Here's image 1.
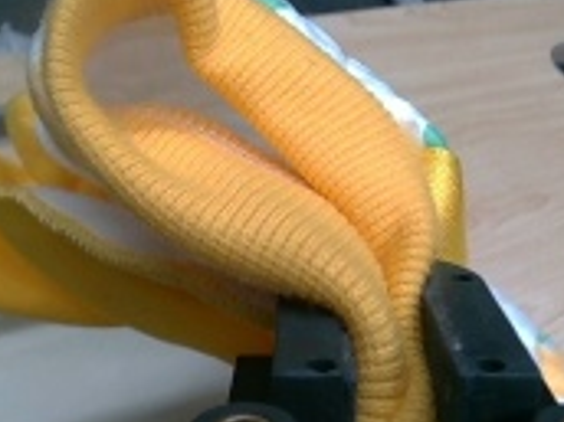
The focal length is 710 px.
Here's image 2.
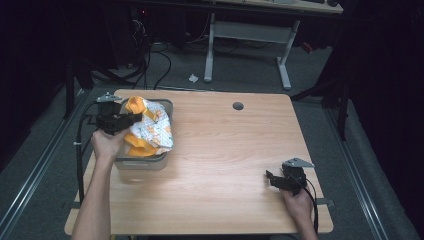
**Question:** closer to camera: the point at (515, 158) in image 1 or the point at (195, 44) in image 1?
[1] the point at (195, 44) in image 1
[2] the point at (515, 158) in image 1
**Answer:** [1] the point at (195, 44) in image 1

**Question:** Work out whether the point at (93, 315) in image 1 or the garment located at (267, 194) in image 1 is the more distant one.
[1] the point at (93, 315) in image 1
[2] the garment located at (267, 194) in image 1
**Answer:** [1] the point at (93, 315) in image 1

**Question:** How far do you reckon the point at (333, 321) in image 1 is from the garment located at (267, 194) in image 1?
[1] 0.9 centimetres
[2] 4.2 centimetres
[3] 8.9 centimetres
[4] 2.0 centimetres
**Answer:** [4] 2.0 centimetres

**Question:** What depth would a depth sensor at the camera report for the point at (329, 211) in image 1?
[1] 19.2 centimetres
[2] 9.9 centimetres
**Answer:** [2] 9.9 centimetres

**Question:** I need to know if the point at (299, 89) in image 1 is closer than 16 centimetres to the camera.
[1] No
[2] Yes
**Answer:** [2] Yes

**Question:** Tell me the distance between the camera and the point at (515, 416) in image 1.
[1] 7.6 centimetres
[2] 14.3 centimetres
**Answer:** [1] 7.6 centimetres

